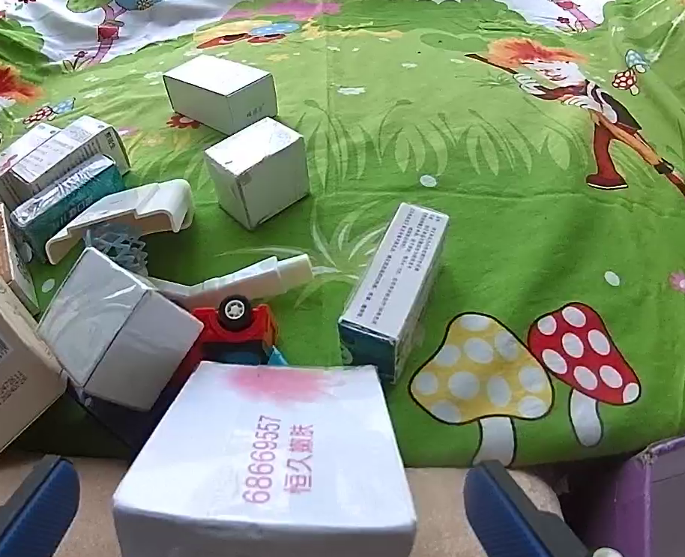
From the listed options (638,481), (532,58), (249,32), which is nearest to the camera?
(638,481)

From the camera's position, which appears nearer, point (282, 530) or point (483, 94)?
point (282, 530)

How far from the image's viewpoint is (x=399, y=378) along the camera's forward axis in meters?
0.191

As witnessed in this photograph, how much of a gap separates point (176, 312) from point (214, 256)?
95mm

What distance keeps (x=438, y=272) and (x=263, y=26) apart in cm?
39.5

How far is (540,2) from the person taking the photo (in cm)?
48.5

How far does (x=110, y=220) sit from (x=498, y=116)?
0.279 metres

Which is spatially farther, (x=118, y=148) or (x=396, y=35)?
(x=396, y=35)

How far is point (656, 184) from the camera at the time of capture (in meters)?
0.280

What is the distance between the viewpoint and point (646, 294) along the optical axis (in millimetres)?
217

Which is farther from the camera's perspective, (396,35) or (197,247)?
(396,35)

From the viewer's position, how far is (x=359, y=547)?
0.085 metres

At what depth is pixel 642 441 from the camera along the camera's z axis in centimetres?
17.0

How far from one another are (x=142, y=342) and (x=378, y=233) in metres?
0.142

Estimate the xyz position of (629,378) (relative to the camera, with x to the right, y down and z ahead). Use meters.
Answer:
(0.140, 0.043, 0.187)

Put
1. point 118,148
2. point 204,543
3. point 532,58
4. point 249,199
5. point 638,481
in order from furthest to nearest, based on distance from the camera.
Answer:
1. point 532,58
2. point 118,148
3. point 249,199
4. point 638,481
5. point 204,543

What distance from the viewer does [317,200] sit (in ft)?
0.859

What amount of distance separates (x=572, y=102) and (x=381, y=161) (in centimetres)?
20.2

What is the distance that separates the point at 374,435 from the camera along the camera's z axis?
0.395 feet

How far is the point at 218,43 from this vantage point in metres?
0.440

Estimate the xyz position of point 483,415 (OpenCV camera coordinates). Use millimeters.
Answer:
(60, 55, 179)

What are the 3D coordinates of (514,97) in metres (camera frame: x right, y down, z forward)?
(0.146, -0.150, 0.344)

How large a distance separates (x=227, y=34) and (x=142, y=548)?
0.509 metres
